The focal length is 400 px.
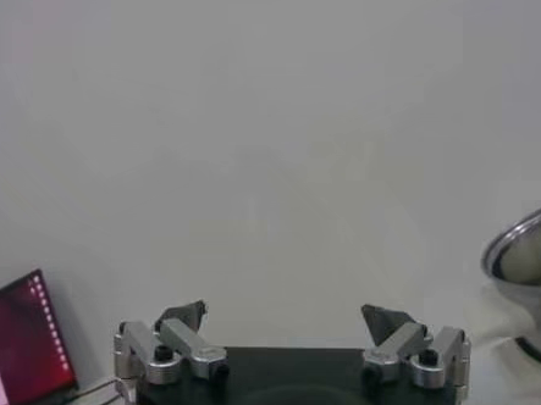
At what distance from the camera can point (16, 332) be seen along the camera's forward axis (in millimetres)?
785

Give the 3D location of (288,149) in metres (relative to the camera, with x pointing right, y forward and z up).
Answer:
(0.032, 0.714, 0.093)

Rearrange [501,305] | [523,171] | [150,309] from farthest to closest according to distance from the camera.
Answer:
[150,309]
[523,171]
[501,305]

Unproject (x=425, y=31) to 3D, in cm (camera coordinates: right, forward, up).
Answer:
(25.4, 66.9, 28.1)

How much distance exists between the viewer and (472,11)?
65.5 centimetres

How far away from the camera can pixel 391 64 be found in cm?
68.0

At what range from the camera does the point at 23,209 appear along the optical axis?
32.30 inches

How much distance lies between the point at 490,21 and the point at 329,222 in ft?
1.35

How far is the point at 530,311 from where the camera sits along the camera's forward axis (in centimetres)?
31.3

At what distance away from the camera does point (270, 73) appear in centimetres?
71.8

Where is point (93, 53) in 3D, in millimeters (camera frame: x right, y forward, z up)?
(-344, 785, 290)

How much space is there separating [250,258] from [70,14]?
594 mm

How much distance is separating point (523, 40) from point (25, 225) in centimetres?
97.0

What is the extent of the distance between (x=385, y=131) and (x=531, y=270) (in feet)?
1.07

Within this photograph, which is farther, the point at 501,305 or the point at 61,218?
the point at 61,218

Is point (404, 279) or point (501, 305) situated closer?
point (501, 305)

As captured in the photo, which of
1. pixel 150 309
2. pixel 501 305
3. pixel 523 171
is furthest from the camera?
pixel 150 309

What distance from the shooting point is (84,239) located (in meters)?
0.79

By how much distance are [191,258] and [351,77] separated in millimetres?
430

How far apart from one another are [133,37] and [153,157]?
232mm

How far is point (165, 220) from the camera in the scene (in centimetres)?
76.0

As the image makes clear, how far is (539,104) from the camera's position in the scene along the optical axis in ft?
2.09

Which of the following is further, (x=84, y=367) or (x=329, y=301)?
(x=84, y=367)
